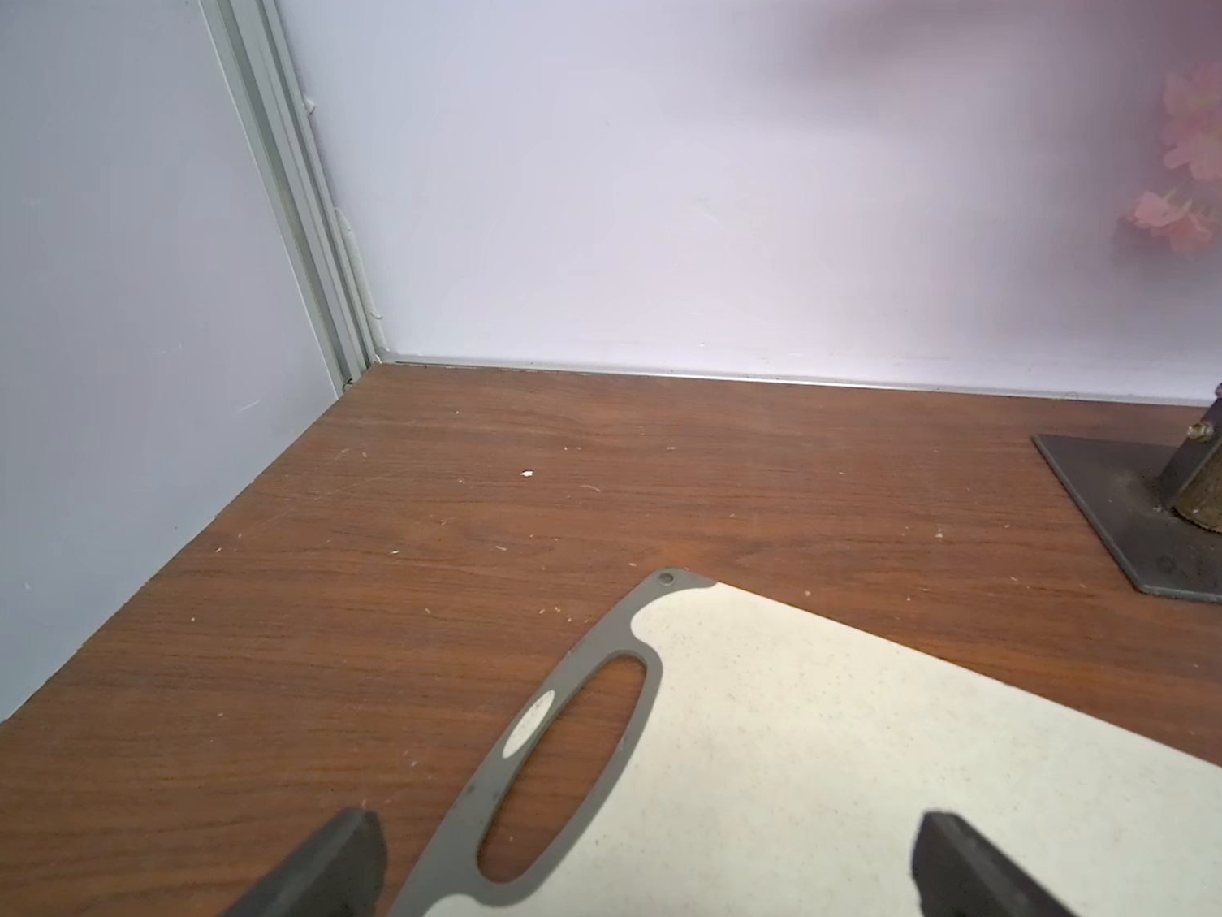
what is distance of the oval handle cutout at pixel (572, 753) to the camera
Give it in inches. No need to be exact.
The oval handle cutout at pixel (572, 753) sits about 8 inches away.
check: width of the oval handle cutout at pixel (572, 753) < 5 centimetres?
Yes.
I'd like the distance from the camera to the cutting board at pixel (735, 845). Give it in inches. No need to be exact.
7 inches, roughly.
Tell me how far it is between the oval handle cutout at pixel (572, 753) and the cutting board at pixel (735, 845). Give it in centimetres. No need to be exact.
About 6 centimetres apart.
